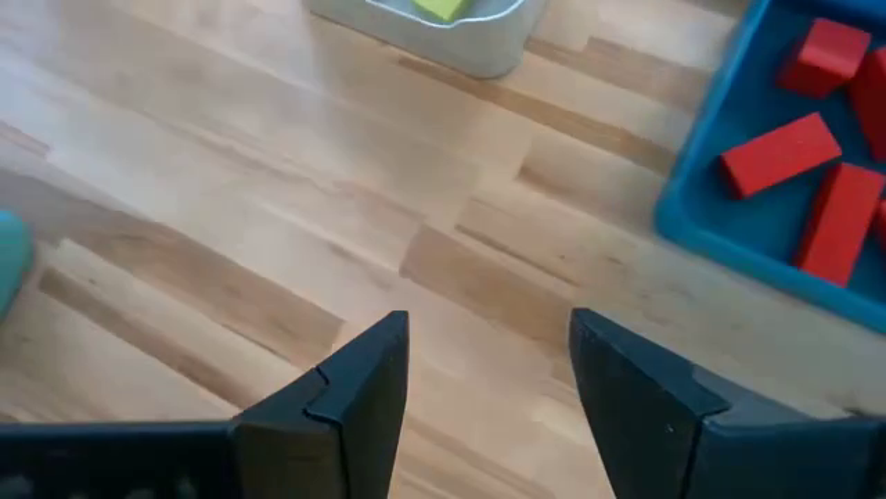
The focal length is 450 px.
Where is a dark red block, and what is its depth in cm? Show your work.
Location: (798, 146)
Edge pixels: (728, 177), (830, 133)
Size in the image = √((830 - 728)² + (177 - 133)²) = 111 px
Physical size ≈ 6.4 cm
Depth = focal length × physical size / size in the image = 450 × 6.4 / 111 = 25.9 cm
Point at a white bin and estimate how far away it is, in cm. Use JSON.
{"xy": [475, 46], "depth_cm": 26.7}
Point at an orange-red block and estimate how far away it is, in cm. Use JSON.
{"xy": [847, 200], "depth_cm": 25.4}
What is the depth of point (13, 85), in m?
0.361
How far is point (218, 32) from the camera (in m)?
0.344
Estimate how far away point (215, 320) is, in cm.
31.8
